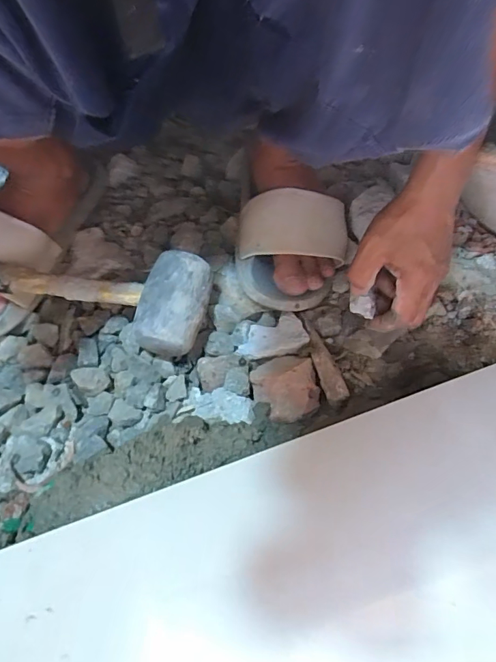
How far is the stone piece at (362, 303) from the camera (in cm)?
41.6
